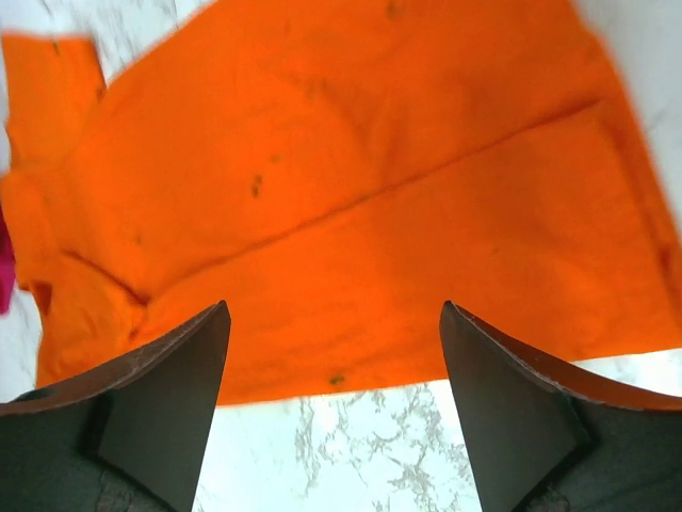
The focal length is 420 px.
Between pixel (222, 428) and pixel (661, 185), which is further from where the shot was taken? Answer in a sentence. In terms of distance to the camera, between pixel (661, 185) and pixel (222, 428) the larger belongs to pixel (222, 428).
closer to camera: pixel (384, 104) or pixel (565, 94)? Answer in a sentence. In this photo, of pixel (384, 104) and pixel (565, 94), the one closer to the camera is pixel (565, 94).
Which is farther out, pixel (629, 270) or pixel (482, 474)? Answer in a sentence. From the camera's viewpoint, the farther of pixel (629, 270) and pixel (482, 474) is pixel (629, 270).
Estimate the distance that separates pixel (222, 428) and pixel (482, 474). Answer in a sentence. Pixel (482, 474) lies at a distance from pixel (222, 428) of about 32.4 cm.
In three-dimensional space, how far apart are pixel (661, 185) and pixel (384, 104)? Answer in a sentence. The estimated distance from pixel (384, 104) to pixel (661, 185) is 15.5 cm.
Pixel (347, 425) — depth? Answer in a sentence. From the viewpoint of this photo, pixel (347, 425) is 31.4 cm away.
